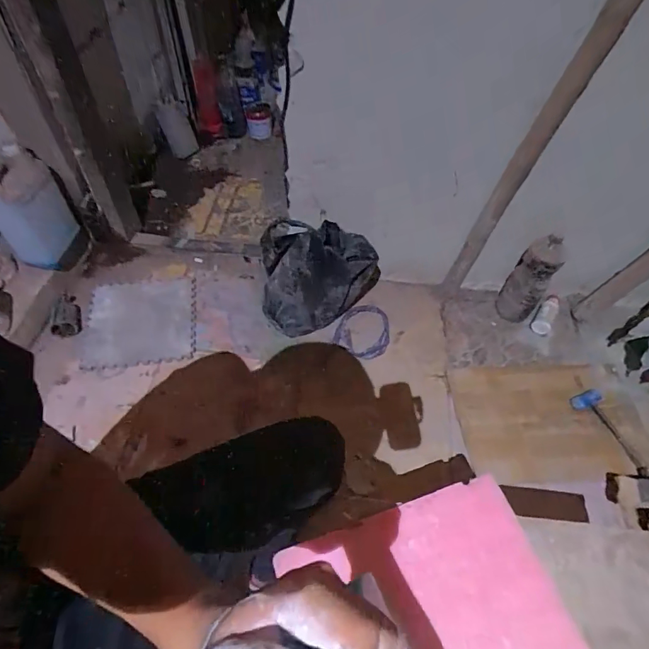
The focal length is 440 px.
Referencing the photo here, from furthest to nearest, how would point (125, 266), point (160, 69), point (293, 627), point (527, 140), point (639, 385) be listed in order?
point (160, 69) → point (125, 266) → point (639, 385) → point (527, 140) → point (293, 627)

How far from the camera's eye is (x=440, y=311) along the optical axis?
1.32m

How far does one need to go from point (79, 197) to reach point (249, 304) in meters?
0.56

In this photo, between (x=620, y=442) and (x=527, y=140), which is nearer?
(x=527, y=140)

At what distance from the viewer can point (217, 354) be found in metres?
1.24

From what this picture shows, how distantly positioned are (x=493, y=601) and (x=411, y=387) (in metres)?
0.65

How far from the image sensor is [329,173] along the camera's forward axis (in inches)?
44.09

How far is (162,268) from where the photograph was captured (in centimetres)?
140.6

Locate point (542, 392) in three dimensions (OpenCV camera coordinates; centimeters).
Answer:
(59.6, 18.6, 121.1)

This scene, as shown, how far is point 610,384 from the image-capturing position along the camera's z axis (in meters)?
1.21

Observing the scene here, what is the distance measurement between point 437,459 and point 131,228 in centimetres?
112.7

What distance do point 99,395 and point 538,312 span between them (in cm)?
123.7

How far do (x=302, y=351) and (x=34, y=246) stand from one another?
31.00 inches

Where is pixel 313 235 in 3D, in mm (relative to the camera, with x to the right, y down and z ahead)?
(-26, -212, 1064)

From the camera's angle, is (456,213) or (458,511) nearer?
(458,511)

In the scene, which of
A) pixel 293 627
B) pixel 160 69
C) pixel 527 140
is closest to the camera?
pixel 293 627

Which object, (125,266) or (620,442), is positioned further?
(125,266)

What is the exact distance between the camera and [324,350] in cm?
125.0

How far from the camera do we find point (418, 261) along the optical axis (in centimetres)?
132.9

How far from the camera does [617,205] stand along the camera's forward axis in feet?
3.63

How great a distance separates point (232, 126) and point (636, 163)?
144.4 centimetres

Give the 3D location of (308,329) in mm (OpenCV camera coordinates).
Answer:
(-46, 13, 1258)

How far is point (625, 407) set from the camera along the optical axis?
3.850 ft
